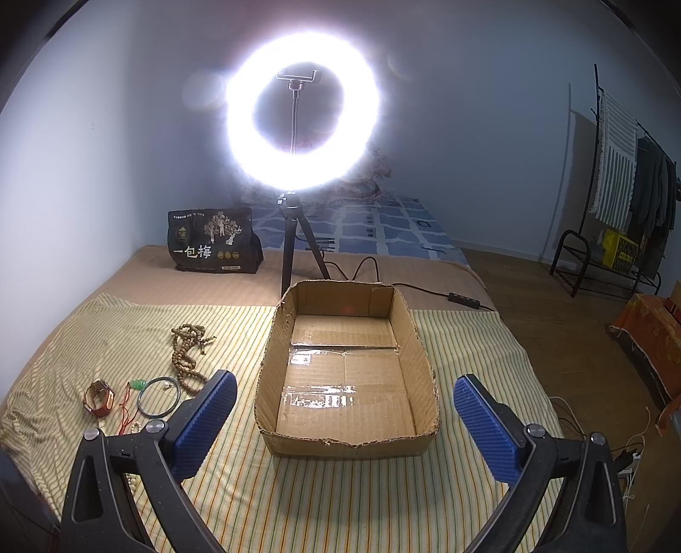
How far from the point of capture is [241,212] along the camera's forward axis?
51.0cm

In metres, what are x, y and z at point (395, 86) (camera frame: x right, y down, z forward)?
(0.332, -1.321, 1.229)

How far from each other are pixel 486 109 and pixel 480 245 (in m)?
1.018

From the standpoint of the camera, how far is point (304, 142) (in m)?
0.374

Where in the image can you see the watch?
(100, 398)

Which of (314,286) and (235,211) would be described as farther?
(235,211)

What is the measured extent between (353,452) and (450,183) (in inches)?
69.08

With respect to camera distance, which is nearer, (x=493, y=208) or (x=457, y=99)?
(x=457, y=99)

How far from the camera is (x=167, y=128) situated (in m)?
0.615

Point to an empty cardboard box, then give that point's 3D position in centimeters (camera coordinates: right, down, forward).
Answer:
(347, 370), at (0.6, 9.9, 33.8)

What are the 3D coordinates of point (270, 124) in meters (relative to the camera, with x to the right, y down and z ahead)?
(-0.127, -0.300, 0.374)

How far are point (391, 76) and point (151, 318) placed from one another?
176.2cm

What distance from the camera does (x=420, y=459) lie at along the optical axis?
0.766 feet

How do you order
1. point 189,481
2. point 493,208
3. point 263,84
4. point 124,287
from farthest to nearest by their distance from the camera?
point 493,208
point 124,287
point 263,84
point 189,481

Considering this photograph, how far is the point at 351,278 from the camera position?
56.3 centimetres

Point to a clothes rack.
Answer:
[594,155]

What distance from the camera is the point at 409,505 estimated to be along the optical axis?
18.8 cm

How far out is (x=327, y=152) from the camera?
0.360 m

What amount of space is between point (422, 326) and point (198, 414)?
400mm

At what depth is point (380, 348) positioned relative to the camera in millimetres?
375
